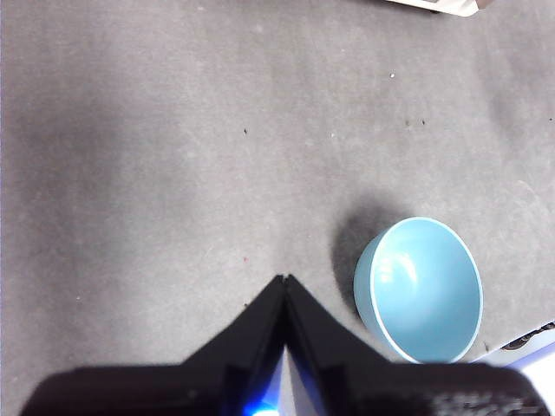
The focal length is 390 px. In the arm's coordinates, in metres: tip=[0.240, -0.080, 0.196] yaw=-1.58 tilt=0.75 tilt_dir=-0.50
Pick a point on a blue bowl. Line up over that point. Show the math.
Blue bowl: pixel (421, 289)
Where the gripper would land: (182, 316)
Error right in the image ≈ 0.220 m
Error up in the image ≈ 0.026 m
Image right, in the arm's axes = (cos(yaw), sin(yaw)) = (cos(-1.58), sin(-1.58)) = (-0.009, -1.000)
Image up, in the arm's axes = (-sin(yaw), cos(yaw)) = (1.000, -0.009)
Move = error right × image right + error up × image up = 0.220 × (-0.009, -1.000) + 0.026 × (1.000, -0.009) = (0.024, -0.220) m
Goal = tip + move = (0.240, -0.080) + (0.024, -0.220) = (0.264, -0.300) m
Length of the move = √(0.024² + (-0.220)²) = 0.221 m
Lined up before the move (within 0.02 m)? 0.221 ≥ 0.02, so no
